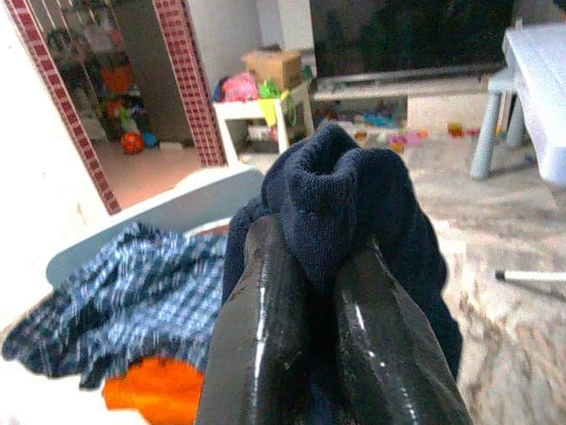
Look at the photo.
**Question:** Looking at this photo, is the dark navy garment @ (354, 190) farther from the camera than the spot at pixel (483, 312)?
**Answer:** no

**Question:** Could you estimate how far the spot at pixel (368, 209) is from the camera?
**Answer:** around 87 millimetres

**Question:** i need the depth for the spot at pixel (290, 294)
**Answer:** around 63 millimetres

**Question:** Estimate the true distance between the dark navy garment @ (354, 190) and the spot at pixel (290, 294).
**Answer:** around 24 millimetres

**Question:** the camera and the spot at pixel (341, 228) more than 30 millimetres apart?
**Answer:** yes

**Question:** Give the depth of the spot at pixel (102, 384) relative to the camera.
**Answer:** around 342 millimetres

